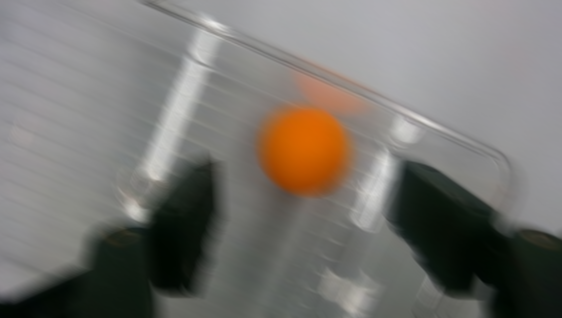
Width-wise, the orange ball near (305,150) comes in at 39 mm.
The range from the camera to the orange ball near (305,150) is 121 mm.
